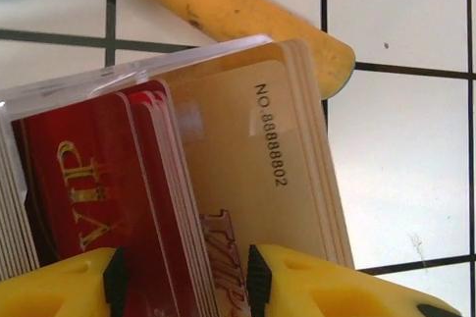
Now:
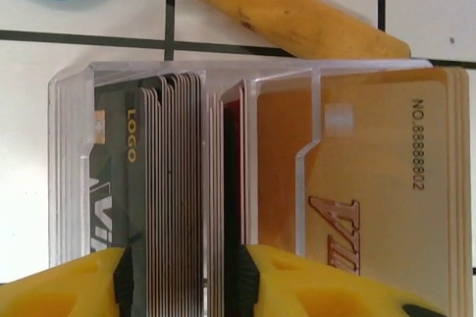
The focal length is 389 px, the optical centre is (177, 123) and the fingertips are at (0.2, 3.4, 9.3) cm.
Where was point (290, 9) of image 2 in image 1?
[240, 8]
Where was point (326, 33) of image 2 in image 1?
[276, 35]
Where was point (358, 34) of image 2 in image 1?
[306, 36]
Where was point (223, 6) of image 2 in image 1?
[170, 2]
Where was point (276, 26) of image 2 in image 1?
[226, 26]
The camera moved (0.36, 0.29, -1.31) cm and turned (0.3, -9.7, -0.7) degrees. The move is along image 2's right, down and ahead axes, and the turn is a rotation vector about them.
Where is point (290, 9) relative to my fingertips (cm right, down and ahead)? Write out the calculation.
Same point in image 1: (240, 8)
Lens distortion: small
With the camera's turn undone = (240, 8) rotated by (-0.3, 9.7, 0.7) degrees = (312, 6)
Shift in x = 312 − 290 = 22 px
Pixels from centre = 312 − 177 = 135 px
Depth = (focal length × move right − pixels from centre × move ahead) ÷ shift = (389 × 0.36 − 135 × (-1.31)) ÷ 22 = (140.04 − (-176.85)) ÷ 22 = 316.89 ÷ 22 = 14.4 cm
Right of the camera = (x − centre x) × depth ÷ focal length = (290 − 177) × 14.4 ÷ 389 = 4.2 cm
Down from the camera = (y − centre y) × depth ÷ focal length = (9 − 123) × 14.4 ÷ 389 = -4.2 cm
Offset = (right, down, depth) − fingertips = (4.2, -4.2, 14.4) − (0.2, 3.4, 9.3) = (4.0, -7.6, 5.1) cm
Between the fingers? no
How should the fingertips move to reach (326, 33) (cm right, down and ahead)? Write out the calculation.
Same point in image 1: (276, 35)
Lens distortion: small
With the camera's turn undone = (276, 35) rotated by (-0.3, 9.7, 0.7) degrees = (351, 34)
Shift in x = 351 − 326 = 25 px
Pixels from centre = 351 − 177 = 174 px
Depth = (focal length × move right − pixels from centre × move ahead) ÷ shift = (389 × 0.36 − 174 × (-1.31)) ÷ 25 = (140.04 − (-227.94)) ÷ 25 = 367.98 ÷ 25 = 14.7 cm
Right of the camera = (x − centre x) × depth ÷ focal length = (326 − 177) × 14.7 ÷ 389 = 5.6 cm
Down from the camera = (y − centre y) × depth ÷ focal length = (33 − 123) × 14.7 ÷ 389 = -3.4 cm
Offset = (right, down, depth) − fingertips = (5.6, -3.4, 14.7) − (0.2, 3.4, 9.3) = (5.4, -6.8, 5.4) cm
Between the fingers? no
